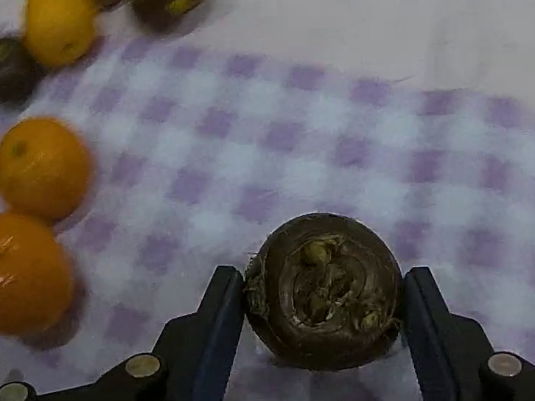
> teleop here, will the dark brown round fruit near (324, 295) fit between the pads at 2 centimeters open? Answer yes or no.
No.
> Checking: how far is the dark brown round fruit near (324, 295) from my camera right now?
10.0 centimeters.
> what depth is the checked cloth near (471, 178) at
14.3 centimeters.
